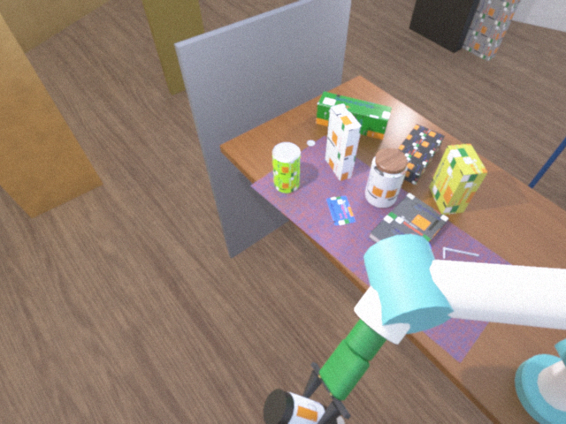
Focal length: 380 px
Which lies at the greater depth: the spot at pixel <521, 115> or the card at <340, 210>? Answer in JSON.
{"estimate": "spot at pixel <521, 115>"}
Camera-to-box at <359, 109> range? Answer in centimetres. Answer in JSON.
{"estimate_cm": 106.4}
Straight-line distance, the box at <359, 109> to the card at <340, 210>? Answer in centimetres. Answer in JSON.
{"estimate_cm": 32.4}
